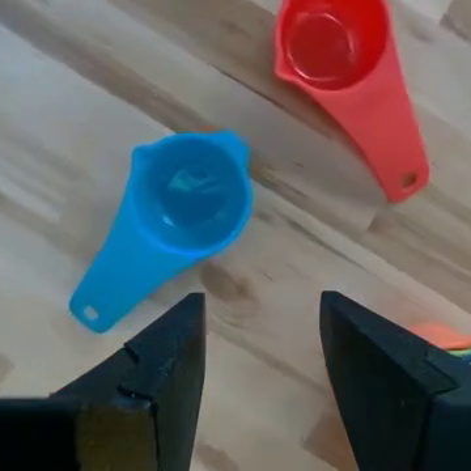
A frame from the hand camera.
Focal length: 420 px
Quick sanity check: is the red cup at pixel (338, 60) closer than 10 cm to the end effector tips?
no
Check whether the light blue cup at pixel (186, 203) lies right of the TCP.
no
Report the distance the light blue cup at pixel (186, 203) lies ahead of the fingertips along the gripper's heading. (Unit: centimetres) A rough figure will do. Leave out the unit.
14
